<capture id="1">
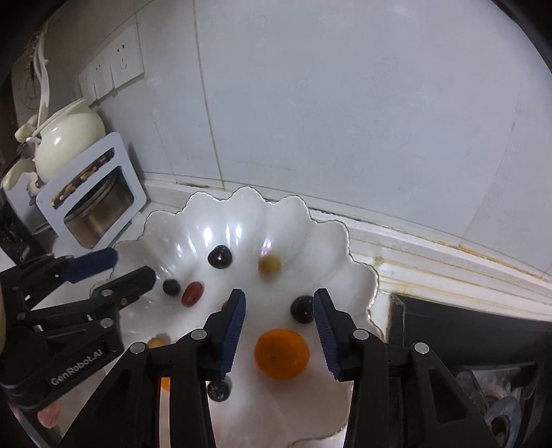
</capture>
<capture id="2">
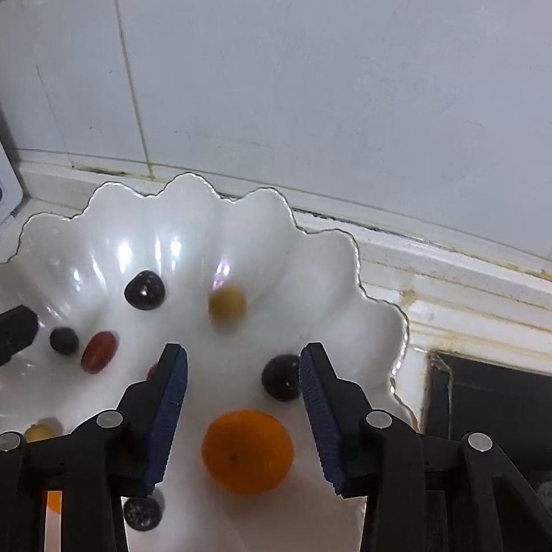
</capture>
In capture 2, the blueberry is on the left.
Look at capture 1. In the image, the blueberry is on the left.
